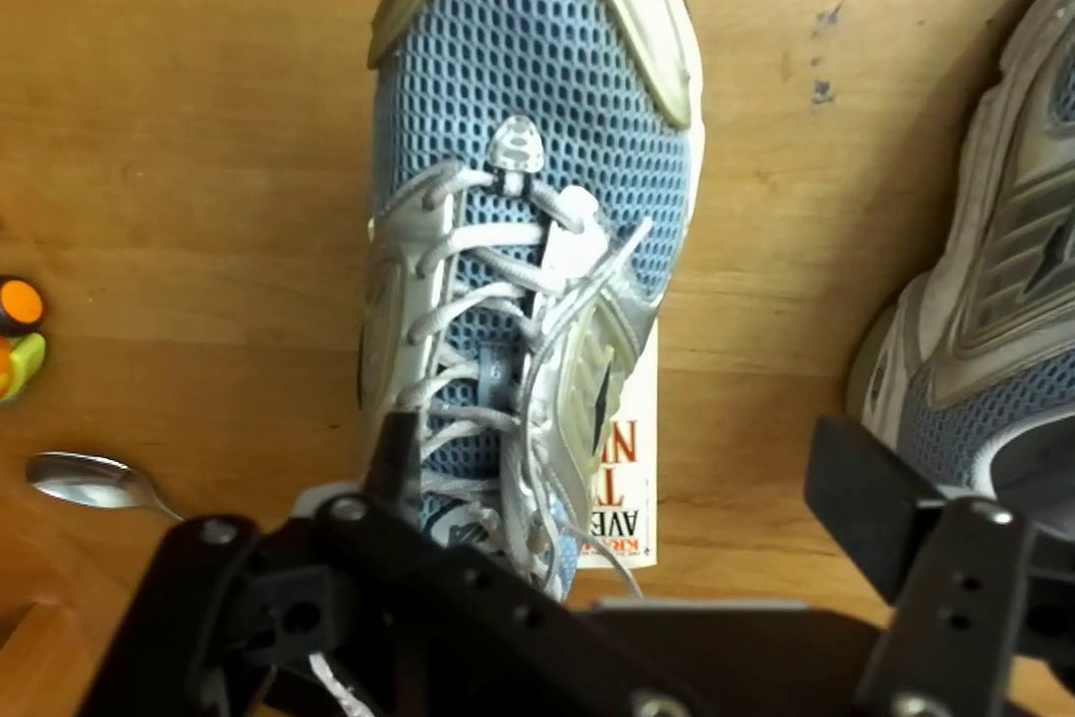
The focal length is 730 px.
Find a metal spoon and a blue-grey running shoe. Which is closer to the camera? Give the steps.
Metal spoon: at (91, 481), depth: about 39.4 cm
Blue-grey running shoe: at (541, 125), depth: about 19.0 cm
Depths: 19.0 < 39.4
Answer: blue-grey running shoe
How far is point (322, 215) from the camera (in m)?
0.32
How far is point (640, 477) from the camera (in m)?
0.32
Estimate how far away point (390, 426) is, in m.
0.14
